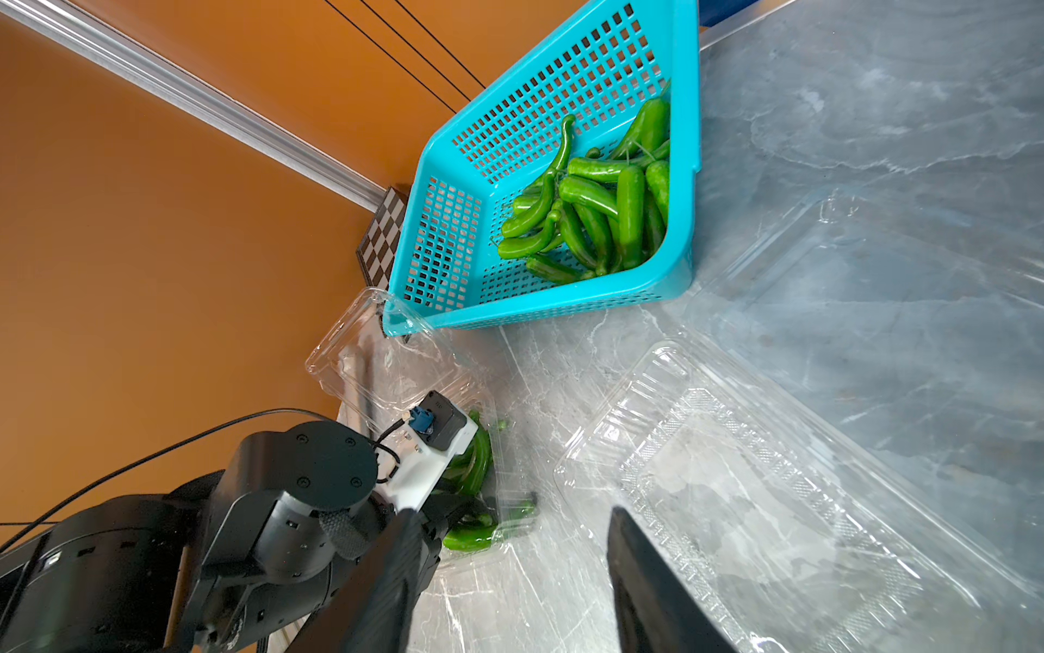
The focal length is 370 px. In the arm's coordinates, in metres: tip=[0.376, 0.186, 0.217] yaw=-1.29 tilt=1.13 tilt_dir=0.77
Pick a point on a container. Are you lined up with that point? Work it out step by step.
Container: pixel (813, 559)
Where the gripper would land if lowered straight down: (744, 522)
Error right in the image: about 0.030 m
Error up in the image: about -0.016 m
Image right, in the arm's axes = (cos(yaw), sin(yaw)) = (cos(-1.29), sin(-1.29)) = (0.277, -0.961)
Image up, in the arm's axes = (-sin(yaw), cos(yaw)) = (0.961, 0.277)
Move = error right * image right + error up * image up = 0.030 * (0.277, -0.961) + (-0.016) * (0.961, 0.277) = (-0.007, -0.033) m
Goal = tip + move = (0.376, 0.186) + (-0.007, -0.033) = (0.369, 0.153) m
Length of the move = sqrt((-0.007)^2 + (-0.033)^2) = 0.034 m
Lined up (within 0.02 m)? 0.034 >= 0.02, so no
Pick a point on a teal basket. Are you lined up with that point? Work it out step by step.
Teal basket: pixel (607, 62)
Where the gripper would land if lowered straight down: (744, 522)
Error right in the image: about -0.009 m
Error up in the image: about 0.362 m
Image right, in the arm's axes = (cos(yaw), sin(yaw)) = (cos(-1.29), sin(-1.29)) = (0.277, -0.961)
Image up, in the arm's axes = (-sin(yaw), cos(yaw)) = (0.961, 0.277)
Move = error right * image right + error up * image up = -0.009 * (0.277, -0.961) + 0.362 * (0.961, 0.277) = (0.345, 0.109) m
Goal = tip + move = (0.376, 0.186) + (0.345, 0.109) = (0.721, 0.295) m
Length of the move = sqrt(0.345^2 + 0.109^2) = 0.362 m
Lined up (within 0.02 m)? 0.362 >= 0.02, so no
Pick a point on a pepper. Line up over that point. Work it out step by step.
Pepper: pixel (632, 180)
Where the gripper would land if lowered straight down: (744, 522)
Error right in the image: about -0.010 m
Error up in the image: about 0.232 m
Image right, in the arm's axes = (cos(yaw), sin(yaw)) = (cos(-1.29), sin(-1.29)) = (0.277, -0.961)
Image up, in the arm's axes = (-sin(yaw), cos(yaw)) = (0.961, 0.277)
Move = error right * image right + error up * image up = -0.010 * (0.277, -0.961) + 0.232 * (0.961, 0.277) = (0.220, 0.074) m
Goal = tip + move = (0.376, 0.186) + (0.220, 0.074) = (0.596, 0.260) m
Length of the move = sqrt(0.220^2 + 0.074^2) = 0.232 m
Already lined up (within 0.02 m)? 0.232 >= 0.02, so no
